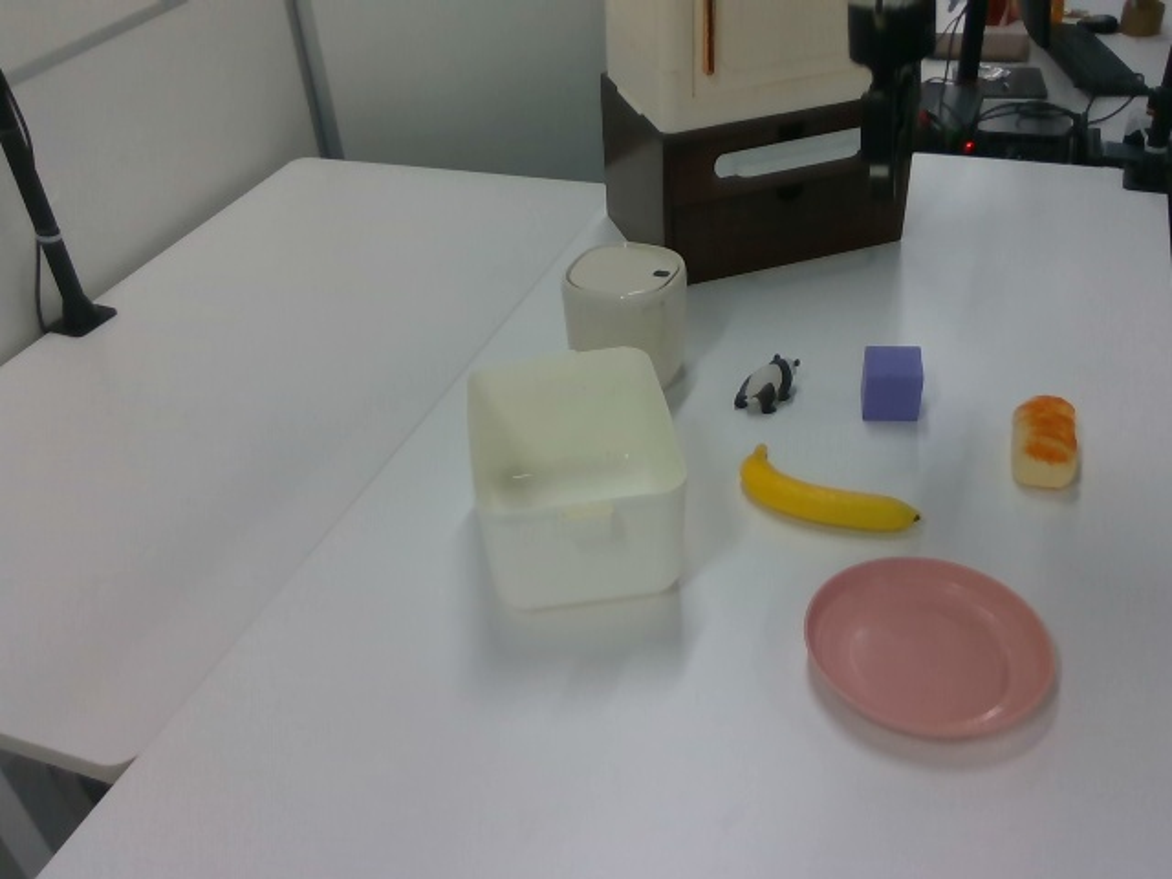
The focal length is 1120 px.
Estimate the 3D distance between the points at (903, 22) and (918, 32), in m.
0.018
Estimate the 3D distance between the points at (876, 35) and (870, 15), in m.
0.017
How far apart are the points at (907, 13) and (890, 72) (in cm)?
4.9
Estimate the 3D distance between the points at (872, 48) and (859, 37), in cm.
1.5
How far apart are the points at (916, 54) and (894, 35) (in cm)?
2.7
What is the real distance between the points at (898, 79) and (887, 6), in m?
0.065
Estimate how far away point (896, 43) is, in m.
0.950
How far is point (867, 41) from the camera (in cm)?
96.0
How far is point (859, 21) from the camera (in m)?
0.955
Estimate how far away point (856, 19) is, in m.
0.959
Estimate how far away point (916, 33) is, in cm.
94.8
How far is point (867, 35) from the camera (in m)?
0.957
